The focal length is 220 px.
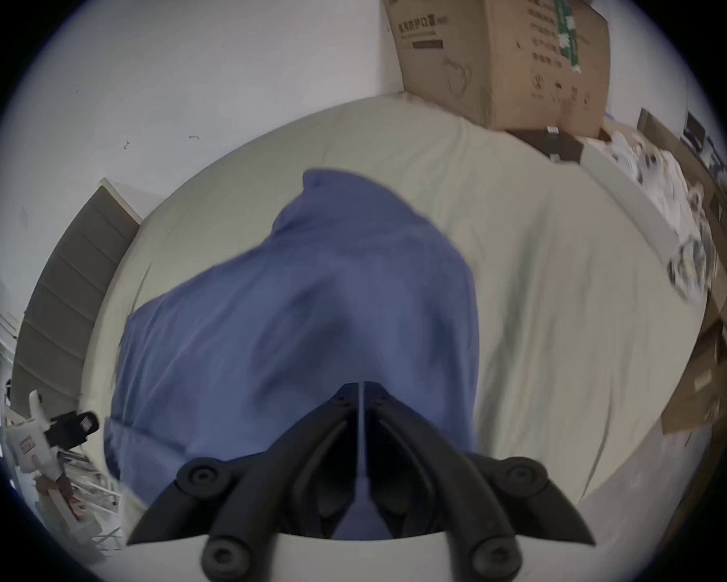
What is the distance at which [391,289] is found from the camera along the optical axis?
0.213 meters

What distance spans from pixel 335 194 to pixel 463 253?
0.200 meters

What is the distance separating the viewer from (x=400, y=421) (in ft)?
0.234

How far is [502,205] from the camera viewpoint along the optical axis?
0.814 feet

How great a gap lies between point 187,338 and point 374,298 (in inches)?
9.85

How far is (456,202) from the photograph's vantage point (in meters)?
0.265

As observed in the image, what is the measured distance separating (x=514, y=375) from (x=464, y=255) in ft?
0.428

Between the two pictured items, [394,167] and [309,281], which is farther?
[394,167]

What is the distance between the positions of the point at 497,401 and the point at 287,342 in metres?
0.195

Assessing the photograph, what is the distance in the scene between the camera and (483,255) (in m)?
0.218

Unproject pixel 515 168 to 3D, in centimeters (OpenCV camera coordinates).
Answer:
(25.8, -20.6, 28.5)

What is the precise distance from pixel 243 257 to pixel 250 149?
2.114 ft

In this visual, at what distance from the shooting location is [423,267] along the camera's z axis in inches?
8.64

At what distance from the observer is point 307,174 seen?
0.384 meters

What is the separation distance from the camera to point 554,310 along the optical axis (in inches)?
6.67

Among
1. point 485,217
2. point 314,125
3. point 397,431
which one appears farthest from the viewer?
point 314,125

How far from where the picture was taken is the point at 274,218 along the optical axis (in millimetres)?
336

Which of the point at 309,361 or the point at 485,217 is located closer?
the point at 309,361

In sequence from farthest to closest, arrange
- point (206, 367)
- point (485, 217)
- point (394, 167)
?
point (394, 167) → point (485, 217) → point (206, 367)

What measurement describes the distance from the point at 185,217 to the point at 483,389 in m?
0.754

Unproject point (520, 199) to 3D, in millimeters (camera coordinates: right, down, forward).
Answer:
(221, -127, 247)

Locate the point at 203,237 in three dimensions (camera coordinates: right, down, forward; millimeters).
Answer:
(-332, -112, 381)

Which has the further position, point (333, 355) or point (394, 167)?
point (394, 167)
